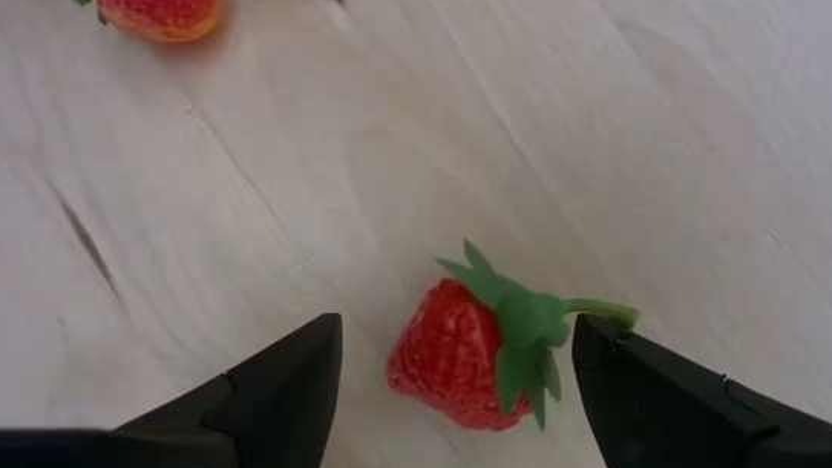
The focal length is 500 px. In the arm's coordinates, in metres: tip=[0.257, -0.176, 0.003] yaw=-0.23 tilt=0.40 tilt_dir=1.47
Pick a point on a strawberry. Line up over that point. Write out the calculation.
Strawberry: at (471, 361)
Where the gripper would land: (462, 339)
Error right in the picture ≈ 0.001 m
Error up in the picture ≈ -0.003 m
Picture right, in the arm's axes = (cos(yaw), sin(yaw)) = (cos(-0.23), sin(-0.23)) = (0.974, -0.228)
Picture up, in the arm's axes = (-sin(yaw), cos(yaw)) = (0.228, 0.974)
Move = error right × picture right + error up × picture up = 0.001 × (0.974, -0.228) + (-0.003) × (0.228, 0.974) = (0.000, -0.003) m
Target = tip + move = (0.257, -0.176) + (0.000, -0.003) = (0.257, -0.179) m
Length of the move = √(0.000² + (-0.003)²) = 0.003 m
Lined up before the move (within 0.02 m)? 0.003 < 0.02, so yes
